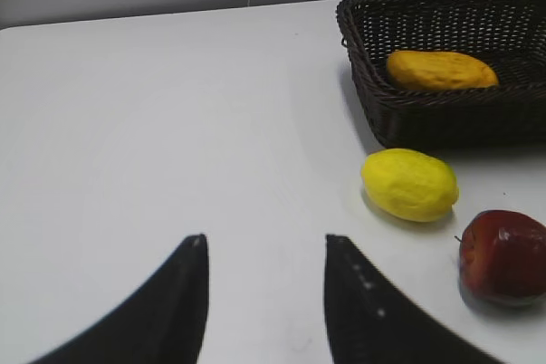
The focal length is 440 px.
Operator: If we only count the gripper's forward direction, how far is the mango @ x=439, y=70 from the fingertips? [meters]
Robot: Around 0.35 m forward.
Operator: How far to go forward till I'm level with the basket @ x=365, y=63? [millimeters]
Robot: That'd be 316 mm.
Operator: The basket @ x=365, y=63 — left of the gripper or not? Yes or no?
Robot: No.
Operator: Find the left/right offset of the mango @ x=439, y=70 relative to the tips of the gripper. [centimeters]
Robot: I'd say 18 cm right.
